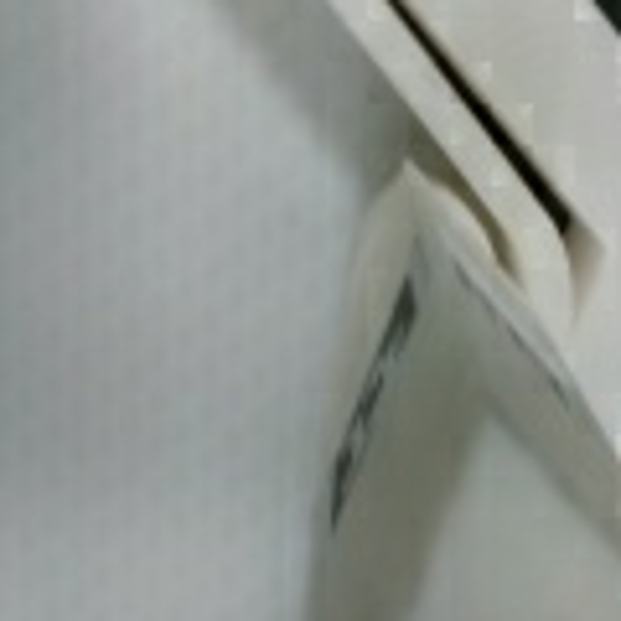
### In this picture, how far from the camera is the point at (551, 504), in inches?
About 2.3 inches.

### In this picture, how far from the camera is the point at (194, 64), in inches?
About 7.5 inches.

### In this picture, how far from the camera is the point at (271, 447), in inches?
About 7.8 inches.

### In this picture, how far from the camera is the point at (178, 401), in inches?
About 7.8 inches.

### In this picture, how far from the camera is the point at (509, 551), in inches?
About 2.3 inches.

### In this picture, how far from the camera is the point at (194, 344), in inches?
About 7.8 inches.

